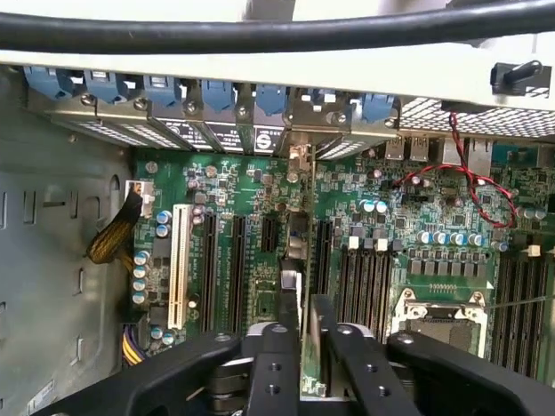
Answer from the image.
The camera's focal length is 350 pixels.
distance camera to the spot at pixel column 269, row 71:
4.0 in
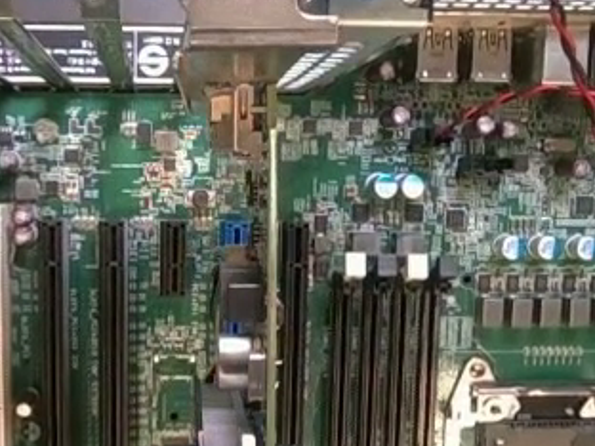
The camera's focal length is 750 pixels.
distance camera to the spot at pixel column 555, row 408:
11.1 in
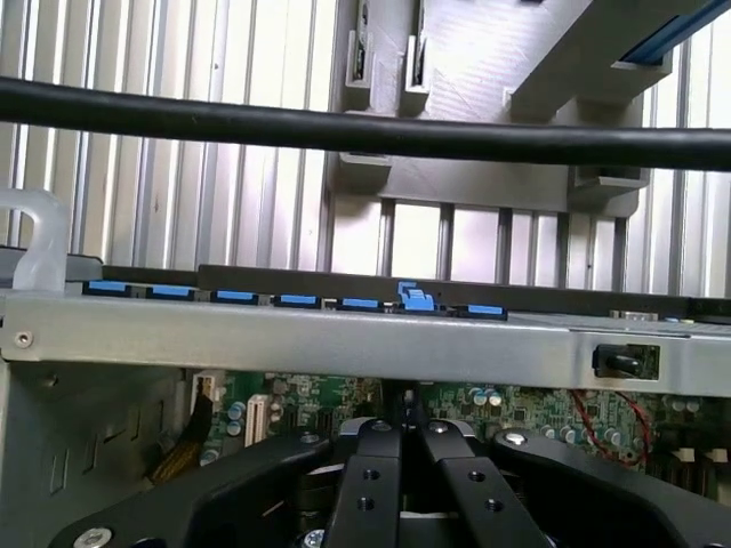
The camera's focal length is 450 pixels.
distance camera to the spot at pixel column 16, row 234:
11.1 in
